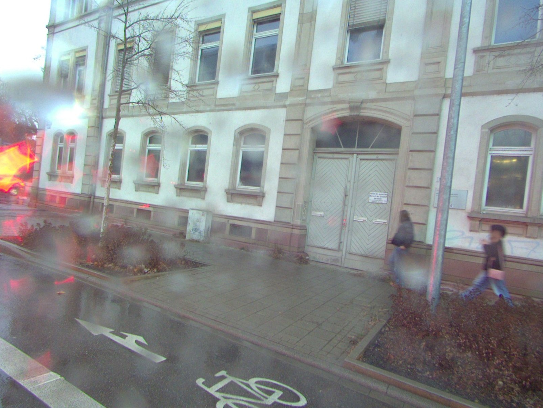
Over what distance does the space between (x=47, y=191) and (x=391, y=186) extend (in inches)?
651

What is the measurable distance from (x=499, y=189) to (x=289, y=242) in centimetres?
527

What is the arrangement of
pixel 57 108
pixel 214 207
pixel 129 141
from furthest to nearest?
1. pixel 57 108
2. pixel 129 141
3. pixel 214 207

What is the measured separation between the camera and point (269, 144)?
10553 millimetres

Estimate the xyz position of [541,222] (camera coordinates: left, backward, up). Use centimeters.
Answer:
(-555, -707, -37)

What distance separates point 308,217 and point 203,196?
3896 millimetres

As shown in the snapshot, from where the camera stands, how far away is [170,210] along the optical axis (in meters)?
12.5

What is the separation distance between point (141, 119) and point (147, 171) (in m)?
2.07

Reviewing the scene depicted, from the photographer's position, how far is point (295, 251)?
9.84 metres

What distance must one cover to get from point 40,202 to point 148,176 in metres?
7.93

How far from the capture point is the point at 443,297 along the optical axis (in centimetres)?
516

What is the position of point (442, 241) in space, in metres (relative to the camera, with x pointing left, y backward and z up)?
(-4.04, -8.04, -0.85)

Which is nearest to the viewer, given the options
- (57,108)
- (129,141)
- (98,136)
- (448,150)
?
(448,150)

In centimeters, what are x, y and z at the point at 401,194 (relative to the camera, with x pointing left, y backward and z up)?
(-327, -855, 22)

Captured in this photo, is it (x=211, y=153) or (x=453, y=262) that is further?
(x=211, y=153)

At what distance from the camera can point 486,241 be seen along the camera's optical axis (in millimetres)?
6491

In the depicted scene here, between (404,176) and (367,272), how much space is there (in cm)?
249

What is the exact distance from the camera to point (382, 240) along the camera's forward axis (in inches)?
359

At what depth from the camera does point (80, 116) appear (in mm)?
15664

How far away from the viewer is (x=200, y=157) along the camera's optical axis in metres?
11.9

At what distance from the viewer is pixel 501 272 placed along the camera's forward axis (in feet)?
20.2

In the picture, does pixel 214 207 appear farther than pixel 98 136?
No

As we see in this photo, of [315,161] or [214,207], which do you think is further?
[214,207]
